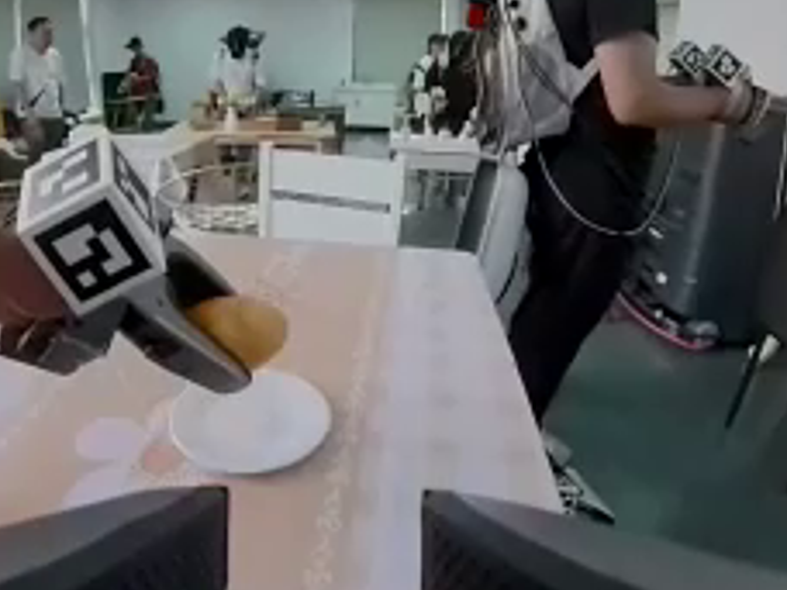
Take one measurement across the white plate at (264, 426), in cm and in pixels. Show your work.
Physical span ≈ 14.2 cm
Edges: (178, 442), (326, 407)
Span in the image = √((326 − 178)² + (442 − 407)²) = 152 px
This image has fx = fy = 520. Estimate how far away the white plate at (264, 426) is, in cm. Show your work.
Depth = focal length × physical span ÷ span in the image = 520 × 14.2 ÷ 152 = 48.6 cm
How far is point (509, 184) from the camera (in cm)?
106.6
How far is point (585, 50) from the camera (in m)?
0.940
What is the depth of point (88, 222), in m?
0.270
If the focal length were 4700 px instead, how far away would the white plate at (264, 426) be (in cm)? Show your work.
Depth = focal length × physical span ÷ span in the image = 4700 × 14.2 ÷ 152 = 439.1 cm
